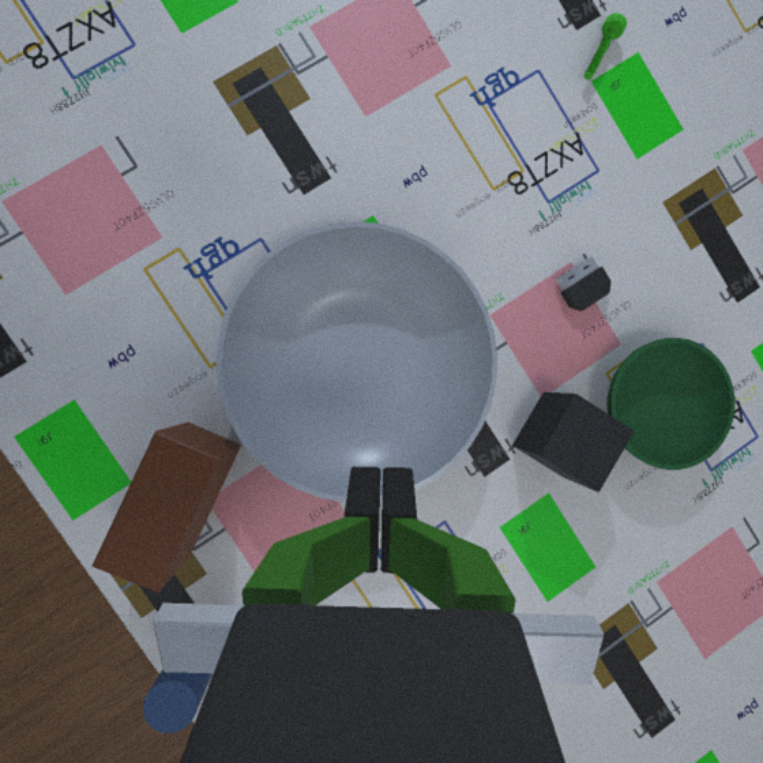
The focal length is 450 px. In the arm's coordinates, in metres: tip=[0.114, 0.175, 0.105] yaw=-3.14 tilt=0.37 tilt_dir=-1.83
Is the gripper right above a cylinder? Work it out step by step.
Cylinder: pixel (175, 701)
Where the gripper would land: (363, 447)
Gap right in the image ≈ -0.091 m
Gap up in the image ≈ -0.116 m
Image right, in the arm's axes = (cos(yaw), sin(yaw)) = (cos(-3.14), sin(-3.14)) = (-1.000, -0.002)
Image up, in the arm's axes = (-sin(yaw), cos(yaw)) = (0.002, -1.000)
Move = gap right * image right + gap up * image up = -0.091 * (-1.000, -0.002) + (-0.116) * (0.002, -1.000) = (0.091, 0.116) m
Target = tip + move = (0.114, 0.175) + (0.091, 0.116) = (0.205, 0.291) m
Length of the move = sqrt(0.091^2 + 0.116^2) = 0.147 m
Lined up (within 0.02 m)? 0.147 >= 0.02, so no
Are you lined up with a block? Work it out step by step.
Block: pixel (166, 504)
Where the gripper would land: (363, 447)
Gap right in the image ≈ -0.101 m
Gap up in the image ≈ -0.024 m
Image right, in the arm's axes = (cos(yaw), sin(yaw)) = (cos(-3.14), sin(-3.14)) = (-1.000, -0.002)
Image up, in the arm's axes = (-sin(yaw), cos(yaw)) = (0.002, -1.000)
Move = gap right * image right + gap up * image up = -0.101 * (-1.000, -0.002) + (-0.024) * (0.002, -1.000) = (0.101, 0.024) m
Target = tip + move = (0.114, 0.175) + (0.101, 0.024) = (0.215, 0.199) m
Length of the move = sqrt(0.101^2 + 0.024^2) = 0.104 m
Lined up (within 0.02 m)? 0.104 >= 0.02, so no
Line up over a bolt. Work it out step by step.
Bolt: pixel (609, 33)
Where the gripper would land: (363, 447)
Gap right in the image ≈ 0.151 m
Gap up in the image ≈ 0.272 m
Image right, in the arm's axes = (cos(yaw), sin(yaw)) = (cos(-3.14), sin(-3.14)) = (-1.000, -0.002)
Image up, in the arm's axes = (-sin(yaw), cos(yaw)) = (0.002, -1.000)
Move = gap right * image right + gap up * image up = 0.151 * (-1.000, -0.002) + 0.272 * (0.002, -1.000) = (-0.150, -0.272) m
Target = tip + move = (0.114, 0.175) + (-0.150, -0.272) = (-0.036, -0.097) m
Length of the move = sqrt((-0.150)^2 + (-0.272)^2) = 0.311 m
Lined up already (within 0.02 m)? 0.311 >= 0.02, so no
